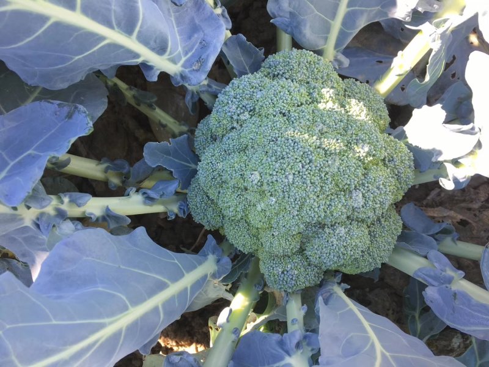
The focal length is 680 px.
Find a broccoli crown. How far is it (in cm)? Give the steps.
Position in the image: (300, 171)
Endpoints: (250, 76), (355, 272)
Size in the image = sqrt((355 - 250)^2 + (272 - 76)^2) = 222 px
True size ≈ 16.2 cm
Depth = focal length * true size / size in the image = 680 * 16.2 / 222 = 49.6 cm
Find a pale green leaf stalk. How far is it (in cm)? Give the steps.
Position in the image: (101, 174)
Endpoints: (48, 164), (185, 191)
Size in the image = sqrt((185 - 48)^2 + (191 - 164)^2) = 140 px
True size ≈ 10.9 cm
Depth = focal length * true size / size in the image = 680 * 10.9 / 140 = 52.9 cm
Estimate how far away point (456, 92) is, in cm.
55.8
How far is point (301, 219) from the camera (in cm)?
48.7
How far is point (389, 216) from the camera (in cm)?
51.3
